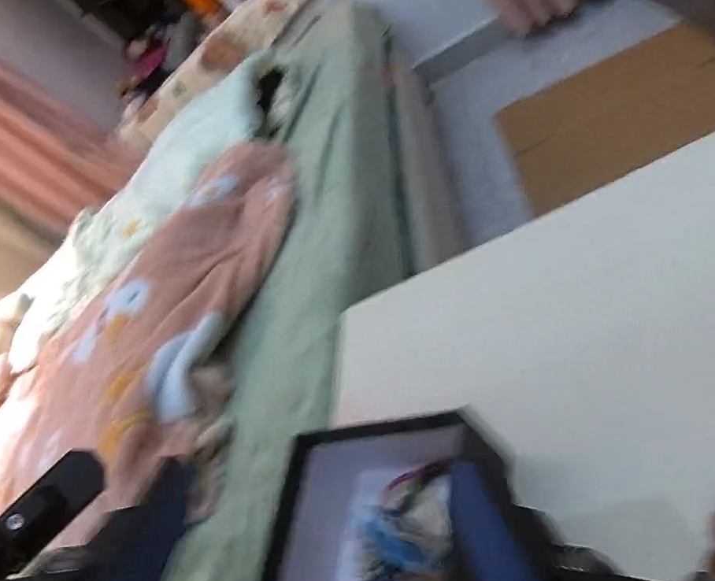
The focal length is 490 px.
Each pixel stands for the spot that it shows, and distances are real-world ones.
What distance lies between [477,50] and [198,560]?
1.732 meters

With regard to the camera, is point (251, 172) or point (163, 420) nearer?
point (163, 420)

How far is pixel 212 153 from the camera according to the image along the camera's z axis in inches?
31.83

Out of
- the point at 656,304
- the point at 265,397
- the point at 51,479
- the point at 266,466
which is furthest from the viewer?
the point at 265,397

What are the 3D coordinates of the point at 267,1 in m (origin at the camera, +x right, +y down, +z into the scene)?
(-0.289, -1.016, 1.459)

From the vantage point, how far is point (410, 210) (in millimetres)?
756

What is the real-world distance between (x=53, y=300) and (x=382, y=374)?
1225mm

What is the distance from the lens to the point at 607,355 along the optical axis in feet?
0.756

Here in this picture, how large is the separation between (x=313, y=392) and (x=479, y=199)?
2.857ft

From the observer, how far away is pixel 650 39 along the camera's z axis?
1.029 metres

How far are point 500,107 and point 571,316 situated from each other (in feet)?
3.992

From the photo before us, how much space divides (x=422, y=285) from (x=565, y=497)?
195mm

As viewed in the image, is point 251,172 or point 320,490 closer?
point 320,490

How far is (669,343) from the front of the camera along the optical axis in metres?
0.209

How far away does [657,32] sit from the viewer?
1021mm

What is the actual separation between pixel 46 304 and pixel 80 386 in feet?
2.883

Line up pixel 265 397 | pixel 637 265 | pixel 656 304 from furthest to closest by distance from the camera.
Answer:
pixel 265 397 > pixel 637 265 > pixel 656 304

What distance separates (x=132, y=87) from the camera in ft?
6.760

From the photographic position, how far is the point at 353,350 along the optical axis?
36.5 cm

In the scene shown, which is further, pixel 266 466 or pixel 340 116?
pixel 340 116

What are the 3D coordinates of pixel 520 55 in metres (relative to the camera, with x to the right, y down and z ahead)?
(0.542, -0.777, 1.399)

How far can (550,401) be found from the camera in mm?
238

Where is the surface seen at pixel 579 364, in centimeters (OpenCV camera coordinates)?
(12.0, 3.7, 23.9)
